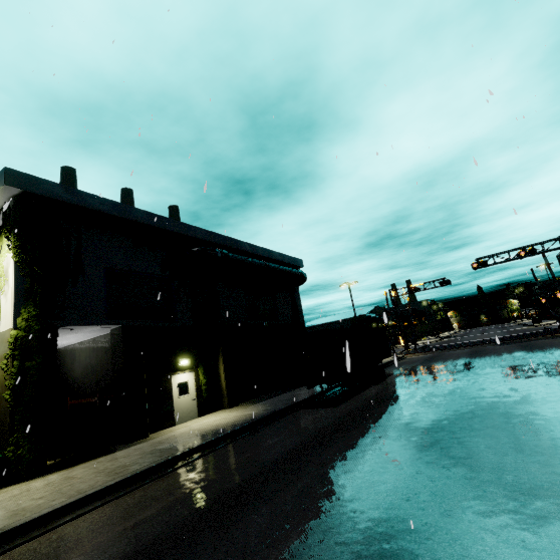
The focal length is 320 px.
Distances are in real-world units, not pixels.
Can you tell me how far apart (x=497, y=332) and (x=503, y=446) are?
2390 inches

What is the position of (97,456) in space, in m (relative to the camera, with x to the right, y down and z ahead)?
(-6.83, 6.63, 12.17)

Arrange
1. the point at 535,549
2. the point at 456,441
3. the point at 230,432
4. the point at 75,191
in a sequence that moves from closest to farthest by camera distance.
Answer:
the point at 535,549 → the point at 456,441 → the point at 230,432 → the point at 75,191

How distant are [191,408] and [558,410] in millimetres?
15158

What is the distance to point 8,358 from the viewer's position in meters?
10.8

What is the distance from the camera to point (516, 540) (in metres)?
4.13

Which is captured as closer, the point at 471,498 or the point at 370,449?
the point at 471,498

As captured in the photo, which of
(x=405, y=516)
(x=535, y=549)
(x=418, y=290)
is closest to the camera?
(x=535, y=549)

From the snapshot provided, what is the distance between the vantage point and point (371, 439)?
9.33m

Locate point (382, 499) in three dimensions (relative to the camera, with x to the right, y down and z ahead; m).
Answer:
(1.86, 3.96, 5.78)

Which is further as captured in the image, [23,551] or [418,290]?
[418,290]

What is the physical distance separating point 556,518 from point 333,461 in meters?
4.61

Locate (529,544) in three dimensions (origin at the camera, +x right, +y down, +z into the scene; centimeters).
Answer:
(314, 334, 401)

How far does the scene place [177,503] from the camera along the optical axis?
721 cm

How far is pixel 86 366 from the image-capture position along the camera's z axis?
16.7 metres

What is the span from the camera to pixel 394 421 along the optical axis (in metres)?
10.8

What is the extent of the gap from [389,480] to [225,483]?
155 inches

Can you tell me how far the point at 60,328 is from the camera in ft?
42.1

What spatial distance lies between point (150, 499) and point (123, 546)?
2075 millimetres

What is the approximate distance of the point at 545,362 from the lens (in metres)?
17.1

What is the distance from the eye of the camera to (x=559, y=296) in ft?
93.7

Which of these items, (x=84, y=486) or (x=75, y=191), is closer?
(x=84, y=486)

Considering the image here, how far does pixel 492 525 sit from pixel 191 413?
49.1 feet
